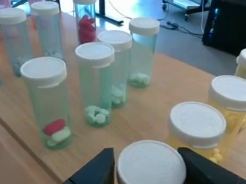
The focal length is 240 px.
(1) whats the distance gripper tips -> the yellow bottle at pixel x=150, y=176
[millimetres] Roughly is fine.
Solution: 23 millimetres
